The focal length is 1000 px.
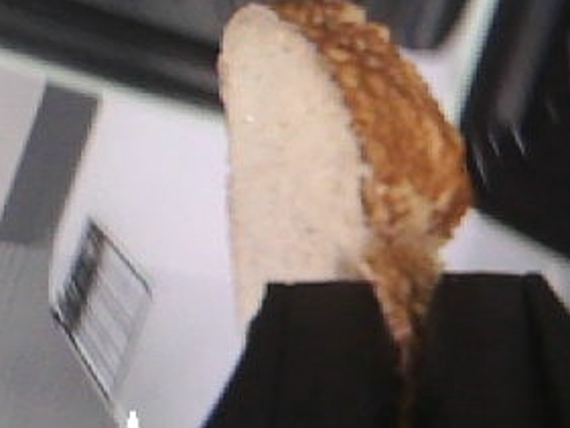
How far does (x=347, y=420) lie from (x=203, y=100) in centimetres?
19.9

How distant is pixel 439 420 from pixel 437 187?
38 millimetres

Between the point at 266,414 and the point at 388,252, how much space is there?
3.4cm

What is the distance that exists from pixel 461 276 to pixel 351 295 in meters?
0.014

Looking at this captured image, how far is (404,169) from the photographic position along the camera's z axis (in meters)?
0.124

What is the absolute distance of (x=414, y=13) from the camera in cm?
29.3

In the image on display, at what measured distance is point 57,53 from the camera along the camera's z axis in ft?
0.869

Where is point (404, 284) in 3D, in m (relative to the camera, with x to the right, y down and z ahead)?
(0.015, 0.009, 0.123)

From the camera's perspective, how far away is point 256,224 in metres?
0.167

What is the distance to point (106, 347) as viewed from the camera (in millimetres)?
676

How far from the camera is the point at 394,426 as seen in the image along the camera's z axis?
9.8 cm

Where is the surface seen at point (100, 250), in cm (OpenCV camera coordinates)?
(-12.7, 2.4, 72.1)

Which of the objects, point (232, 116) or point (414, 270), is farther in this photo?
point (232, 116)

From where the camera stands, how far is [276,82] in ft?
0.503

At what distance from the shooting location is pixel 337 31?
144 mm

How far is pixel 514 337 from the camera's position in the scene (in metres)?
0.107

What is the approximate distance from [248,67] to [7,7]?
4.67 inches

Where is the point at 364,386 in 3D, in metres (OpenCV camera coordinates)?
(0.008, 0.016, 0.099)
